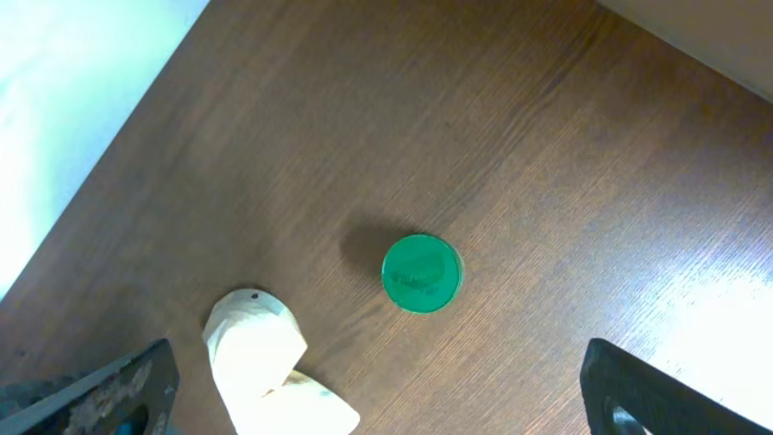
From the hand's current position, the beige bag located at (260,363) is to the left.
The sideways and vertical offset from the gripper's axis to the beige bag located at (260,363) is 4.8 in left and 8.7 in down.
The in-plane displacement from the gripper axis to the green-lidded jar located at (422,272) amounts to 1.2 in right and 4.2 in down.
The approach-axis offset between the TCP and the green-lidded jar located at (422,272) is 8.2 in.
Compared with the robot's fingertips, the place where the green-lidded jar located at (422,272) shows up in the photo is higher.
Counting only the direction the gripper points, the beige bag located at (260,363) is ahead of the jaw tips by 8.6 in.
